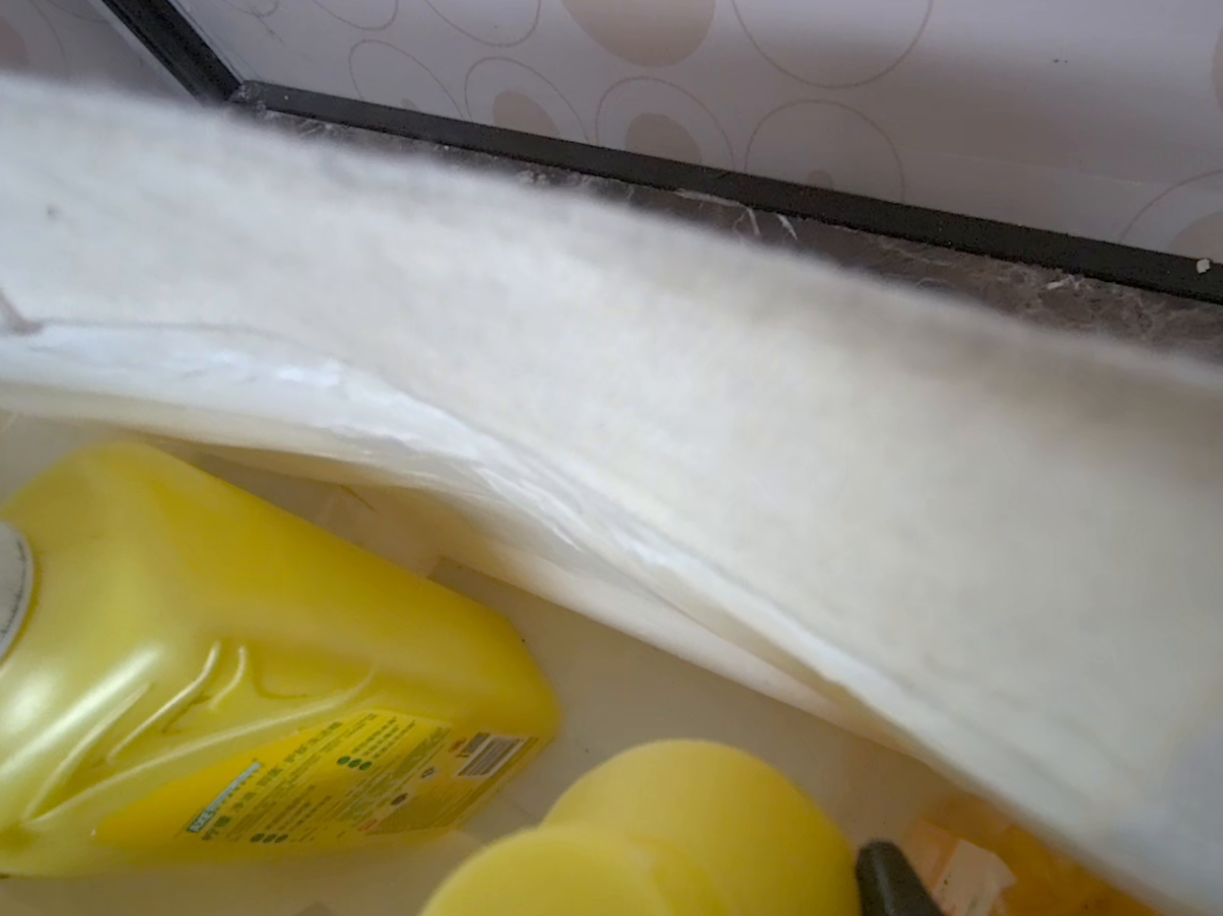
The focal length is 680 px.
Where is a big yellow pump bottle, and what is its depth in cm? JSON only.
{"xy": [192, 685], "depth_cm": 14.9}
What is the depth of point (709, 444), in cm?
5.3
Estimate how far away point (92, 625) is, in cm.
13.9
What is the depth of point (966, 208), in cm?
40.5
